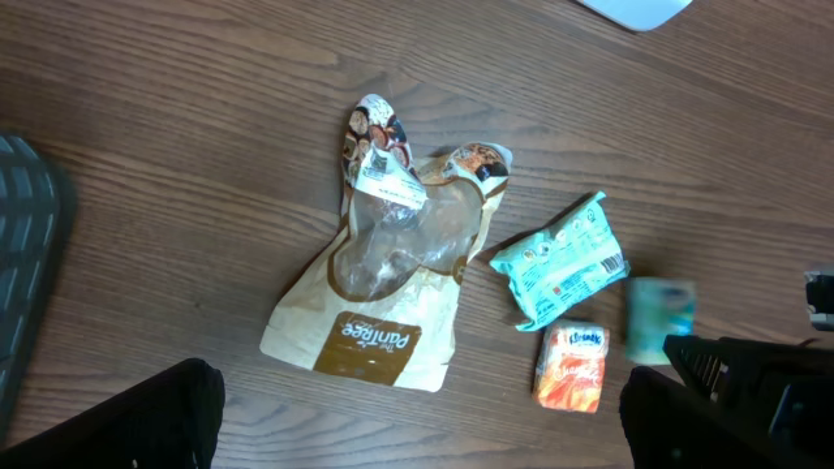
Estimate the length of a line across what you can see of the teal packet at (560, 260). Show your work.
Actual size: about 6.9 cm
Endpoints: (541, 229), (583, 298)
Size in the image = sqrt((583 - 541)^2 + (298 - 229)^2) = 81 px
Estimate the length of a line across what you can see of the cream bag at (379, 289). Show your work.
Actual size: about 18.6 cm
Endpoints: (345, 376), (433, 158)
Size in the image = sqrt((433 - 345)^2 + (376 - 158)^2) = 235 px
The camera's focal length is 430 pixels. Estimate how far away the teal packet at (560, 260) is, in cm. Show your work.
Distance from the camera = focal length * actual size / size in the image = 430 * 6.9 / 81 = 36.6 cm
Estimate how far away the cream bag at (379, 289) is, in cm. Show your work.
Distance from the camera = focal length * actual size / size in the image = 430 * 18.6 / 235 = 34.0 cm
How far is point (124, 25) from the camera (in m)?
0.306
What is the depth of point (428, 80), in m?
0.347
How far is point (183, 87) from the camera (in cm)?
31.6
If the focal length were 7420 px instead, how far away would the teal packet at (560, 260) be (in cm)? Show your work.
Distance from the camera = focal length * actual size / size in the image = 7420 * 6.9 / 81 = 632.1 cm
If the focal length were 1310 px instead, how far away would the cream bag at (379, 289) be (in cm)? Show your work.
Distance from the camera = focal length * actual size / size in the image = 1310 * 18.6 / 235 = 103.7 cm
